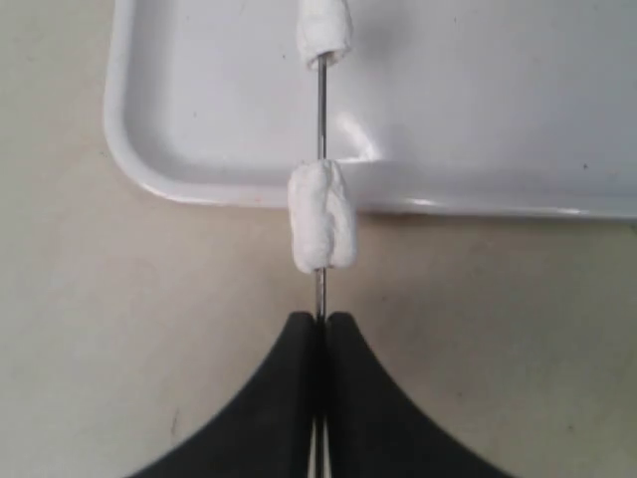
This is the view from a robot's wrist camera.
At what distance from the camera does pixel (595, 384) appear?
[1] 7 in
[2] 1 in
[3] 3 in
1
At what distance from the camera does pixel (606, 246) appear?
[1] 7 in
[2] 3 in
1
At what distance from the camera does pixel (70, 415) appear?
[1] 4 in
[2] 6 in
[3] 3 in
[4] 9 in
2
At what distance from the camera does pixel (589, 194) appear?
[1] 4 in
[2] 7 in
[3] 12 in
2
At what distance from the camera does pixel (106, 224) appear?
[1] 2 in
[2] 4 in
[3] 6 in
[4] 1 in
3
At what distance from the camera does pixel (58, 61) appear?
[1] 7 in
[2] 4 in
1
